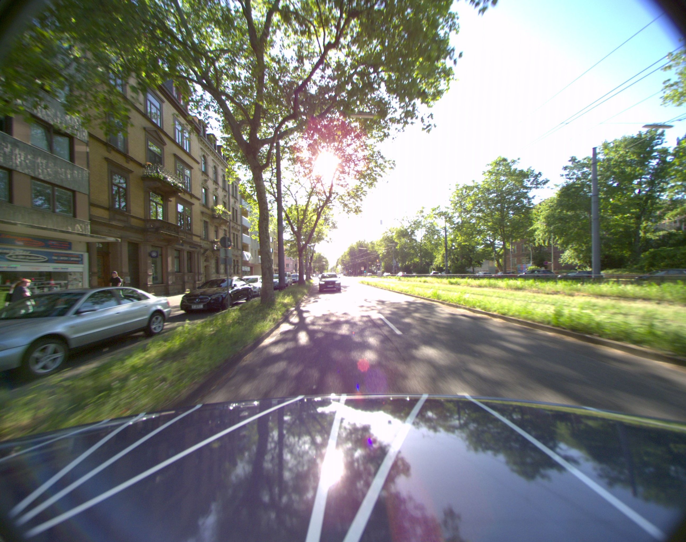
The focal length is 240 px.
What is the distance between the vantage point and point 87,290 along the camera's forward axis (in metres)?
12.8

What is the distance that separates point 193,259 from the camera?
23.7 meters

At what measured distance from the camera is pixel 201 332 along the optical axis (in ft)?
21.6

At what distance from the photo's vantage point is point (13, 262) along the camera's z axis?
983 cm

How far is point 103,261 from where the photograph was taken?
14.7 m

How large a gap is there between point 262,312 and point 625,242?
53.5m

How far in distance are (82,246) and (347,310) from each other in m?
14.4

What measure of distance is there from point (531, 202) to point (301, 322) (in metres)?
35.4

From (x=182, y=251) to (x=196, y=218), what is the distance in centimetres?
425

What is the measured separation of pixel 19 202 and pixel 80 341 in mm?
11004

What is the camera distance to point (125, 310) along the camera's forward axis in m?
6.26

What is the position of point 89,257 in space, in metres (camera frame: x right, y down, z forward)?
(-13.67, -0.85, 12.91)

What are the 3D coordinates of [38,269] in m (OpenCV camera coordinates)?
(-13.58, -0.21, 10.71)

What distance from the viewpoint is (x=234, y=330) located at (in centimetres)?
647

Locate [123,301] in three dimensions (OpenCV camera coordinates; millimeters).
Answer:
(-5624, 701, 6144)

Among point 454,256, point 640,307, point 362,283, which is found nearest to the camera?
point 640,307

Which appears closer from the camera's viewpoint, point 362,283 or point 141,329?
point 141,329

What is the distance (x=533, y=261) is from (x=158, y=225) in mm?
69974

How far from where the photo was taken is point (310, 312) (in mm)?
10518

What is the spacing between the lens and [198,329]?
721 cm

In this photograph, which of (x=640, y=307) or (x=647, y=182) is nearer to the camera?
(x=640, y=307)

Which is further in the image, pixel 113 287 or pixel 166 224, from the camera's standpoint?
pixel 166 224

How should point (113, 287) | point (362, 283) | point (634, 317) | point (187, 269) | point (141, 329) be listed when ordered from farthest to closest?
point (362, 283) → point (187, 269) → point (113, 287) → point (634, 317) → point (141, 329)
